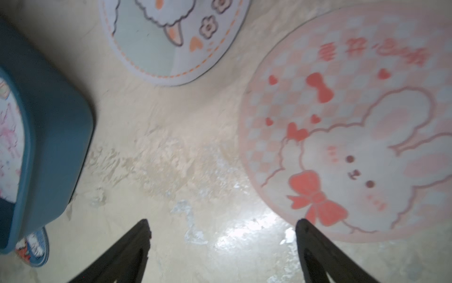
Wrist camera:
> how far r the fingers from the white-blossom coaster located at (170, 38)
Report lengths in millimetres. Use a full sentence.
Distance from the claw tips to the white-blossom coaster located at (170, 38) is estimated at 175 mm.
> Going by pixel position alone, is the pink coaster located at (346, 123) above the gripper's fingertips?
Yep.
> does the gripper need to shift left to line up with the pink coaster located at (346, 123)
Nope.
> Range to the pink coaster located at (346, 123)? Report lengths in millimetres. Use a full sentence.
Looking through the camera, the pink coaster located at (346, 123) is about 132 mm away.
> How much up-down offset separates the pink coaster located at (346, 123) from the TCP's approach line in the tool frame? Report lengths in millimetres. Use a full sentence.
According to the wrist camera, the pink coaster located at (346, 123) sits relative to the claw's center line at 41 mm up.
